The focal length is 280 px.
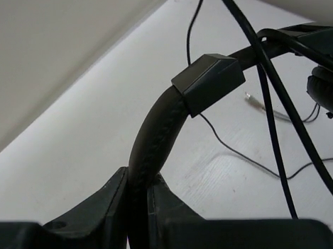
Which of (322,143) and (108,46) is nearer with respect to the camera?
(322,143)

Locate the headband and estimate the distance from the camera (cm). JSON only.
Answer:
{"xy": [160, 119], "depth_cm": 11.3}

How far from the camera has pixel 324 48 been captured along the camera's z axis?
11.7cm

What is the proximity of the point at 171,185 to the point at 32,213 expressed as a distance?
0.961 ft

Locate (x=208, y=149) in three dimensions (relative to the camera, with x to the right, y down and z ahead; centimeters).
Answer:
(8.4, 5.2, 56.5)

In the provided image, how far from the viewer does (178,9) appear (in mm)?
777

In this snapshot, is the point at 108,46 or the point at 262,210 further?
the point at 108,46

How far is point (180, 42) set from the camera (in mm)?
717

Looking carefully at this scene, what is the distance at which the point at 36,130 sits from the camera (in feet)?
2.116

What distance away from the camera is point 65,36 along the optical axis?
24.73 inches

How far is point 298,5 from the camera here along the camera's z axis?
732mm

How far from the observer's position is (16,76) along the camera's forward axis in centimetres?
58.4

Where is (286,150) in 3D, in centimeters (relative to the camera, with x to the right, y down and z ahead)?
(23.2, 5.2, 54.2)

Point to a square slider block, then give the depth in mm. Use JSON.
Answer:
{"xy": [207, 82], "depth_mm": 111}

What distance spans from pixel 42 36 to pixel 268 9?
21.76 inches

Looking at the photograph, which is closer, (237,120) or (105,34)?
(237,120)

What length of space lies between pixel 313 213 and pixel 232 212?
137mm

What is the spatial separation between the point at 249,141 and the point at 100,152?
0.312m

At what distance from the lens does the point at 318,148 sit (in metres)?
0.537
